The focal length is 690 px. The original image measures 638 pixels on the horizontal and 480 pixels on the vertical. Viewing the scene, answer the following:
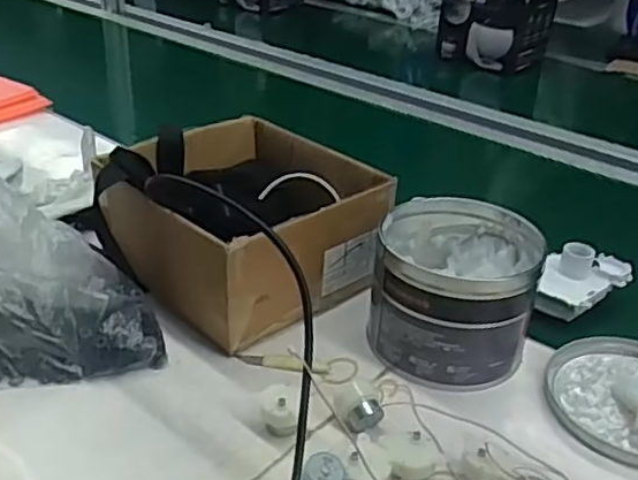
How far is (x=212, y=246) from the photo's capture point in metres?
0.506

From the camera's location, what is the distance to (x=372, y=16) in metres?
1.563

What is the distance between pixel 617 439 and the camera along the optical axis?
49.0 centimetres

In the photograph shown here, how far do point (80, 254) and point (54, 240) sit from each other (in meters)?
0.023

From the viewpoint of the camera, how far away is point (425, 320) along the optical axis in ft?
1.689

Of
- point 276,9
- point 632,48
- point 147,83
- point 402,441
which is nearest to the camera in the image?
point 402,441

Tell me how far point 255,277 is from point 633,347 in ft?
1.025

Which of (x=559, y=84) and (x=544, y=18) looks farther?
(x=559, y=84)

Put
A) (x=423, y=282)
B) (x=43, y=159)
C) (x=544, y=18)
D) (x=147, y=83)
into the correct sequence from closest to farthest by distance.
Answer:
(x=423, y=282) → (x=43, y=159) → (x=544, y=18) → (x=147, y=83)

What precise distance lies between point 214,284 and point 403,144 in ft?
3.428

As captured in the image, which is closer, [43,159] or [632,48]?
[43,159]

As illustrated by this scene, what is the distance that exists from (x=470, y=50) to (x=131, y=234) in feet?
2.794

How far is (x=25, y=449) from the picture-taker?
18.26 inches

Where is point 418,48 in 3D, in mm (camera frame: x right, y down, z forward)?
(217, -417, 1517)

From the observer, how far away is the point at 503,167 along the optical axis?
1.317 metres

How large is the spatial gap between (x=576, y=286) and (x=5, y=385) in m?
0.471

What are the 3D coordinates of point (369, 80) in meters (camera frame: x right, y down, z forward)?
(0.086, -0.275, 1.195)

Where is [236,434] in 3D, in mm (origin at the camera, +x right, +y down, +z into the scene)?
(-57, 135, 478)

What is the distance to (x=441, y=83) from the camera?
4.278ft

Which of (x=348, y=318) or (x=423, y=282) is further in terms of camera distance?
(x=348, y=318)

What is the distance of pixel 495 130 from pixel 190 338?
2.116 feet

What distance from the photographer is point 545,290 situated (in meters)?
0.603

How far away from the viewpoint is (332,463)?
0.427 meters
